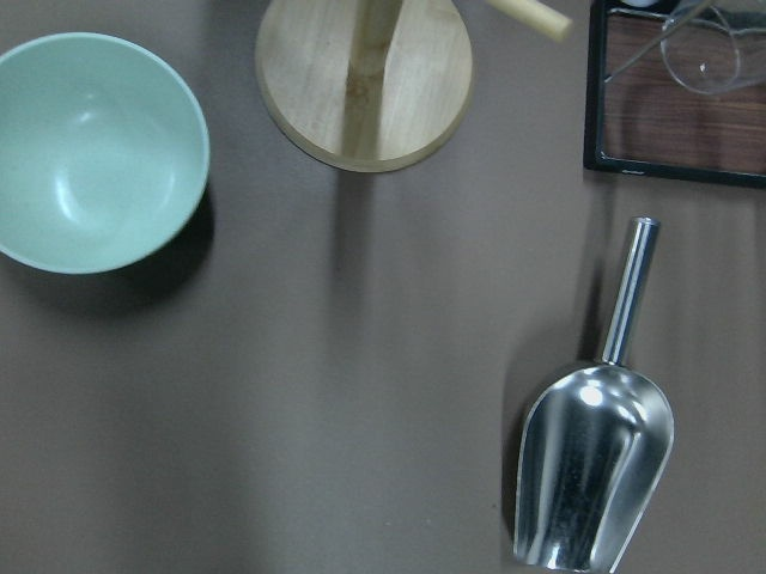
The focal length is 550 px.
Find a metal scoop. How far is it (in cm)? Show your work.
Pixel: (596, 439)
Edge pixels: (554, 376), (673, 427)
Size in the image = √((673 − 554)² + (427 − 376)²) = 129 px
Real size ≈ 8.4 cm
Distance = focal length × real size / size in the image = 550 × 8.4 / 129 = 35.8 cm
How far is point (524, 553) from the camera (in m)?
0.360
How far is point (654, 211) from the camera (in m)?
0.404
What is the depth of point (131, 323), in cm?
35.0
